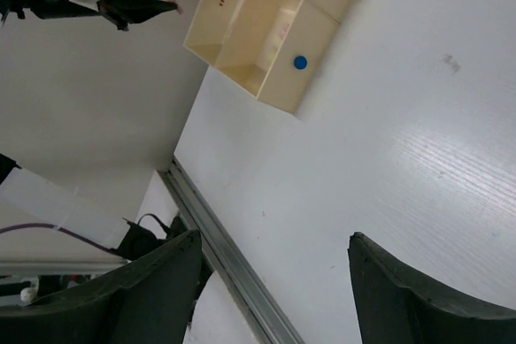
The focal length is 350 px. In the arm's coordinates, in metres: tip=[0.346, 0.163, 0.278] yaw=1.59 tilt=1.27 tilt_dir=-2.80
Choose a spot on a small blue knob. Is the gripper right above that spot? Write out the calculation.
Small blue knob: at (300, 63)
Going straight down, the gripper lands at: (481, 265)
Gap right in the picture: about -0.189 m
Gap up in the picture: about 0.291 m
Picture right, in the arm's axes = (cos(yaw), sin(yaw)) = (cos(1.59), sin(1.59)) = (-0.019, 1.000)
Picture up, in the arm's axes = (-sin(yaw), cos(yaw)) = (-1.000, -0.019)
Move = gap right * picture right + gap up * picture up = -0.189 * (-0.019, 1.000) + 0.291 * (-1.000, -0.019) = (-0.287, -0.195) m
New position = tip + move = (0.346, 0.163) + (-0.287, -0.195) = (0.059, -0.032) m
Distance to move = sqrt((-0.287)^2 + (-0.195)^2) = 0.347 m
Lined up (within 0.02 m)? 0.347 >= 0.02, so no
